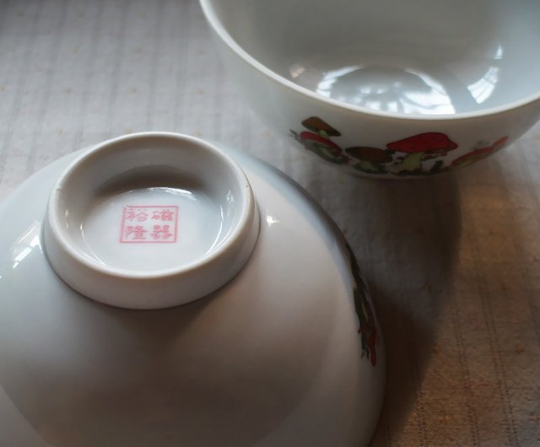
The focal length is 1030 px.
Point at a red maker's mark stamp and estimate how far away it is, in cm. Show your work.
Pixel: (148, 224)
Endpoints: (121, 226), (177, 222)
Span in pixels = sqrt((177 - 121)^2 + (226 - 222)^2) = 56 px
True span ≈ 1.4 cm
Distance = focal length * true span / span in pixels = 1030 * 1.4 / 56 = 25.8 cm
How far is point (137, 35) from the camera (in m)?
0.371
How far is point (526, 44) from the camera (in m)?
0.328
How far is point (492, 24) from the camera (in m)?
0.339
